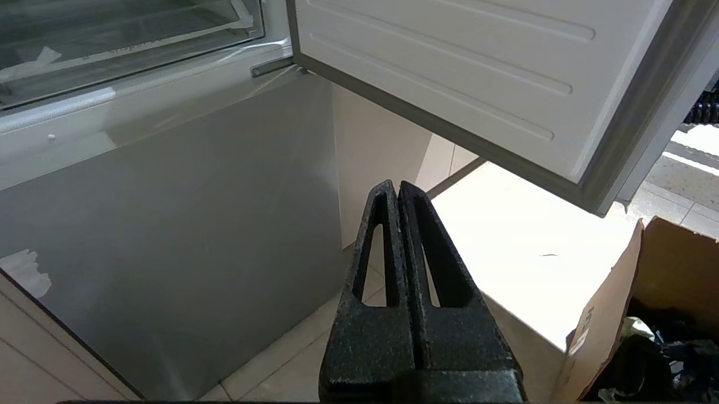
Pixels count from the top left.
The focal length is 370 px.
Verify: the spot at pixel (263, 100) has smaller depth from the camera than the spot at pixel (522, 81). no
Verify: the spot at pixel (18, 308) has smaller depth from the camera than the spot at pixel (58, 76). no
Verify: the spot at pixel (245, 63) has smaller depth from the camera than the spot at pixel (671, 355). yes
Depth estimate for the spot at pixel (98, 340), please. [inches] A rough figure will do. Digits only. 26
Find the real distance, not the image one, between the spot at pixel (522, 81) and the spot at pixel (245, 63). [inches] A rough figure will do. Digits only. 19
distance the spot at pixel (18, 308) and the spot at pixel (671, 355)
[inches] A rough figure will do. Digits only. 60
